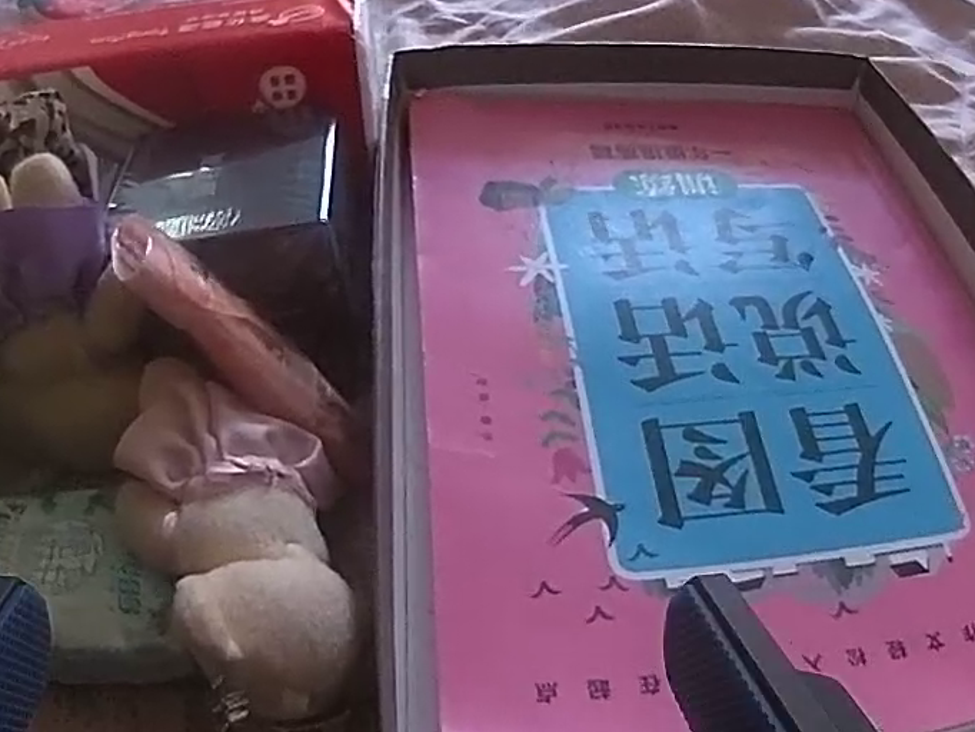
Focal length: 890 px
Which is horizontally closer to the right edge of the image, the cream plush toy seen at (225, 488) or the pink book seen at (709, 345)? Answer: the pink book
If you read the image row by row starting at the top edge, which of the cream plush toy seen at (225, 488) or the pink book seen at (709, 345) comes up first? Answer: the pink book
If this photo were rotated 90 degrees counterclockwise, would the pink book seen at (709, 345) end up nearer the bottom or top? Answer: top
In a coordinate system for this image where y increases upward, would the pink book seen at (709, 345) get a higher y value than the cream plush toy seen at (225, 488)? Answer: yes
